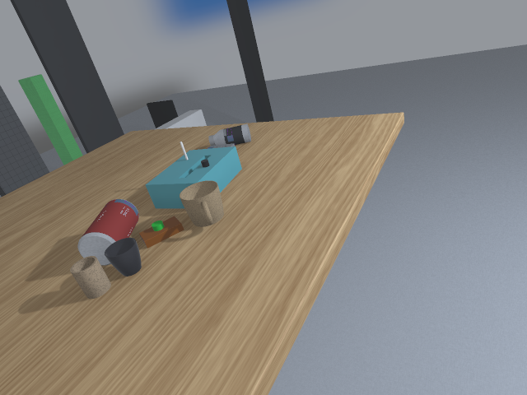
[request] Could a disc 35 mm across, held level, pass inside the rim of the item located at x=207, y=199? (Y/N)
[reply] Y
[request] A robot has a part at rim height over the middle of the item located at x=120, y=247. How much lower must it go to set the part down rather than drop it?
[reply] 42 mm
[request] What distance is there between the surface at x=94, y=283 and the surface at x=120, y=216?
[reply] 143 mm
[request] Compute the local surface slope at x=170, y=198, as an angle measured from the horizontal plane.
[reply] 90 deg
